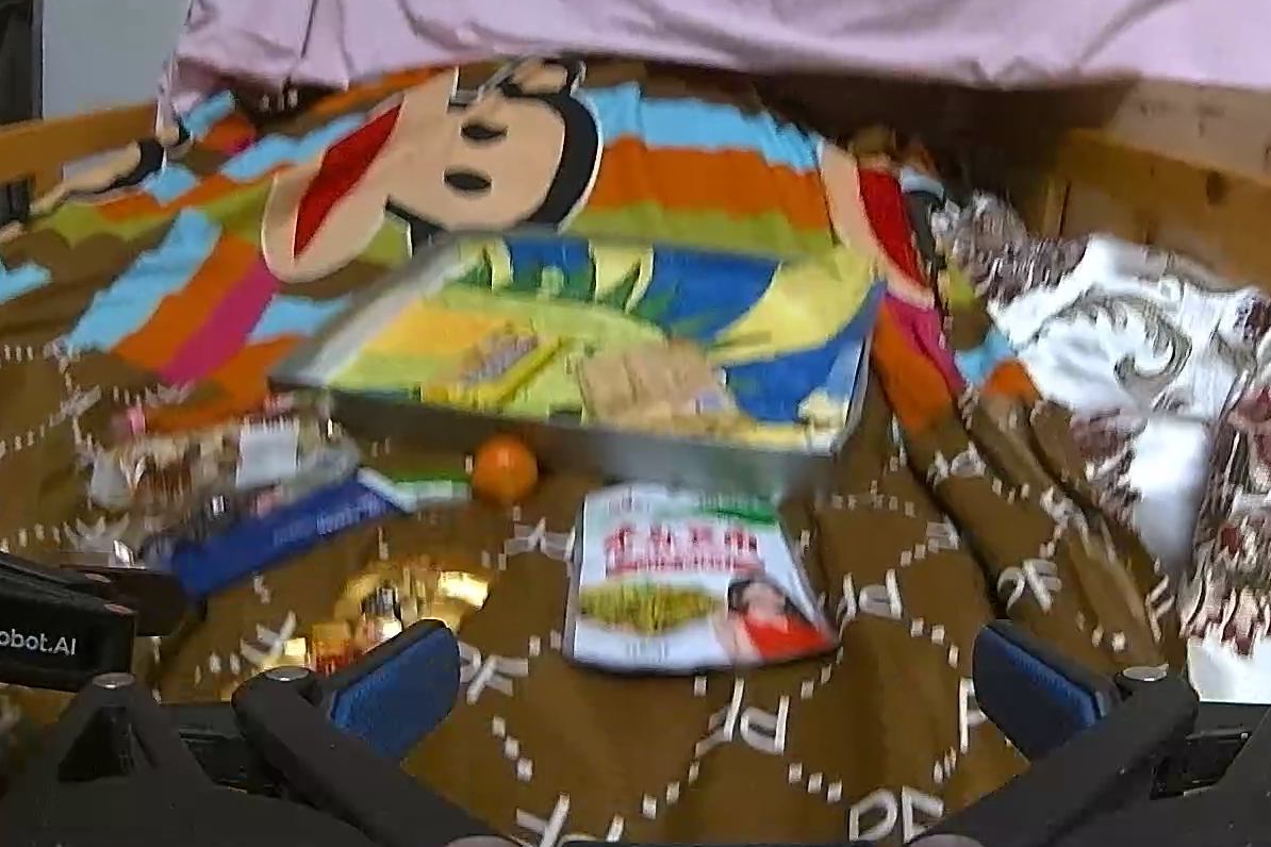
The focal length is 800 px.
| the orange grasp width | 1.4 inches |
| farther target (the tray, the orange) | The tray |
